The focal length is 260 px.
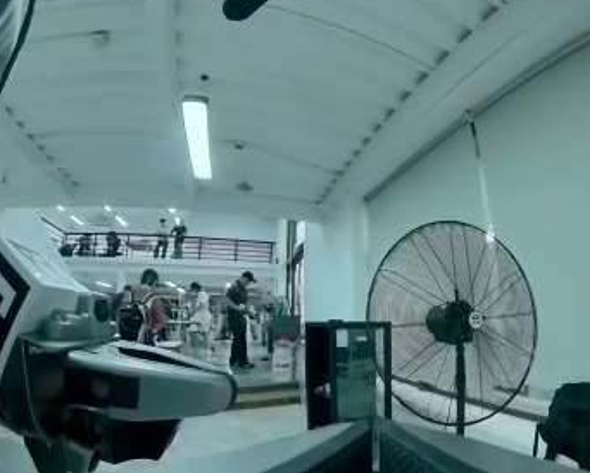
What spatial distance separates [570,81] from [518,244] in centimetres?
104.8

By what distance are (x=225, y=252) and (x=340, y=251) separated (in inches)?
105.87

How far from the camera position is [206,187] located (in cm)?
400.7

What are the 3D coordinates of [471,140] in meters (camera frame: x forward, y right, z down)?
(1.680, 1.265, -0.799)

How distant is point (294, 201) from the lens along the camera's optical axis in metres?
4.323

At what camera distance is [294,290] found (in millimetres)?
4940

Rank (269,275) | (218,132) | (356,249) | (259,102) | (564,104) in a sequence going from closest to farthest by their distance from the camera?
(564,104) → (259,102) → (218,132) → (356,249) → (269,275)

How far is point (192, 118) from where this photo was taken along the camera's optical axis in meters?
2.111

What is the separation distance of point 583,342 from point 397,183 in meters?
2.263

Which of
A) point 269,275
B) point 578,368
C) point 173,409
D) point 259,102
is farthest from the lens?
point 269,275

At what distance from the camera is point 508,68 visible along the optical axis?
1257mm

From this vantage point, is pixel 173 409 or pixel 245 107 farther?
pixel 245 107

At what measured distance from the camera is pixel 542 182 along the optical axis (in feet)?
3.498

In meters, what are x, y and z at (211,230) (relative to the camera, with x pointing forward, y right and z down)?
(5.354, -1.636, -0.142)

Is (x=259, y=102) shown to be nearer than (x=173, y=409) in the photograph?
No

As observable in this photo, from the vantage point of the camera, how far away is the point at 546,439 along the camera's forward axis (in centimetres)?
56.4

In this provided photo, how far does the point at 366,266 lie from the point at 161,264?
13.112ft

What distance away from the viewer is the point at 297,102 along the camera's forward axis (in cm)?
241.5

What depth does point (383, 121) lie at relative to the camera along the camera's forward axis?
8.215ft

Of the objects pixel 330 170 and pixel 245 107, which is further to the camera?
pixel 330 170

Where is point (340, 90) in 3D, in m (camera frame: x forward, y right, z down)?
(2.216, 0.331, -1.280)

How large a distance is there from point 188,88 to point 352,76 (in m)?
1.379

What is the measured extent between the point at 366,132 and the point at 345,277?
172.3cm
